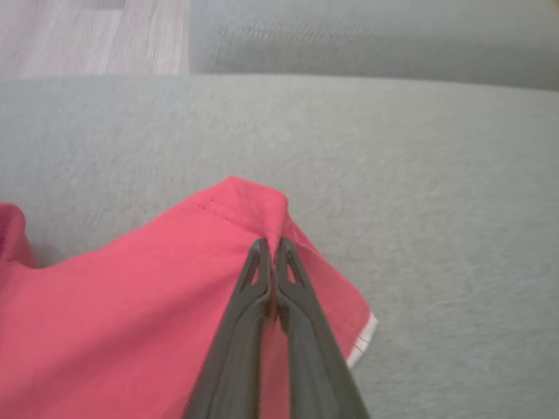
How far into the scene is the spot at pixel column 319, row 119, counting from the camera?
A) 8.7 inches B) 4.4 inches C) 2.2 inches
A)
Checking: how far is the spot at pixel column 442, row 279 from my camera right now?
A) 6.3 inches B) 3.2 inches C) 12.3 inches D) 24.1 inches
A)
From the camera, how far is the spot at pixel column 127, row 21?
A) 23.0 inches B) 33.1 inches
B)
